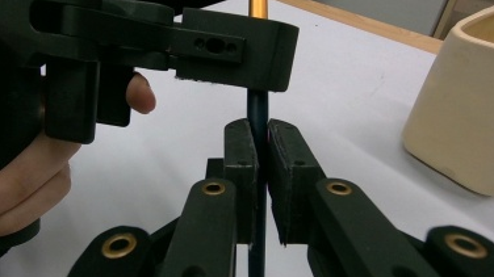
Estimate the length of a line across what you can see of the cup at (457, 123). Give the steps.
Real size: about 11.5 cm
Endpoints: (457, 22), (457, 181)
Apparent size = 181 - 22 = 159 px
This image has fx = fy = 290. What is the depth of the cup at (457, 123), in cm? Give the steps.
Depth = focal length * real size / apparent size = 290 * 11.5 / 159 = 21.0 cm
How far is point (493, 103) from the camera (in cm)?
17.3
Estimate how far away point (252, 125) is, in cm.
9.0
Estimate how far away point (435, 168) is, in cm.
22.5
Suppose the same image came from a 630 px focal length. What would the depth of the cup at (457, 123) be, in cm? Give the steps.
Depth = focal length * real size / apparent size = 630 * 11.5 / 159 = 45.6 cm
